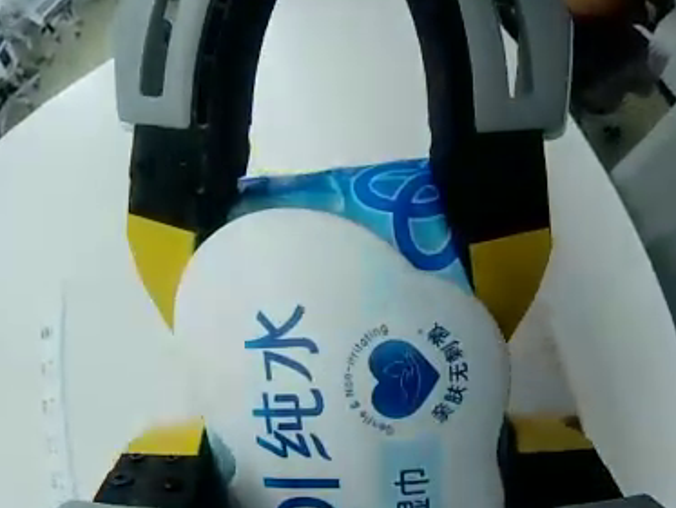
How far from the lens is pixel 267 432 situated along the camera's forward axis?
76 millimetres

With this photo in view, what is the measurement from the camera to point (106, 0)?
2.55m

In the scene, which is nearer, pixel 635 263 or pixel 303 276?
pixel 303 276

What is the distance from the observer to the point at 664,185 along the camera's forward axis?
22.9 centimetres

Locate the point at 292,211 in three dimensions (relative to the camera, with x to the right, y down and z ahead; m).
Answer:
(-0.010, -0.009, 0.081)

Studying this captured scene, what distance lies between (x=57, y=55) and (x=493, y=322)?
383.4cm

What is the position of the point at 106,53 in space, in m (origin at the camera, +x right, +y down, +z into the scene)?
(-1.638, -1.404, 2.064)

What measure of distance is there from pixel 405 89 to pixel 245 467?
0.36m

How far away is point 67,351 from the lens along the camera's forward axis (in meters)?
0.32

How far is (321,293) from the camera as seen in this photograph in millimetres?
78

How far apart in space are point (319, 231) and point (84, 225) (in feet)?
1.38

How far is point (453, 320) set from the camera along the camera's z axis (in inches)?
3.01

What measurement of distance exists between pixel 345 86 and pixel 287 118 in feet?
0.23

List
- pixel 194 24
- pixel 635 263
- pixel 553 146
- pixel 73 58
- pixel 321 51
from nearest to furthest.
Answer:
pixel 194 24, pixel 635 263, pixel 553 146, pixel 321 51, pixel 73 58

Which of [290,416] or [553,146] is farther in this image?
[553,146]

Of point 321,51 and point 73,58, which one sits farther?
point 73,58

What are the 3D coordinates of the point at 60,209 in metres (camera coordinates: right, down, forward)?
(-0.361, -0.058, 0.402)

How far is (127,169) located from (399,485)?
1.451ft

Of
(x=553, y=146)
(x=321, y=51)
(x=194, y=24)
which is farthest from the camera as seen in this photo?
(x=321, y=51)

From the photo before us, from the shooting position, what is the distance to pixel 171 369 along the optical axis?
29.2cm

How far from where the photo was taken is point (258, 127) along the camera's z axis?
373 millimetres

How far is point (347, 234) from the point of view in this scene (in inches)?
3.13

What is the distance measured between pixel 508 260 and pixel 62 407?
41.9cm
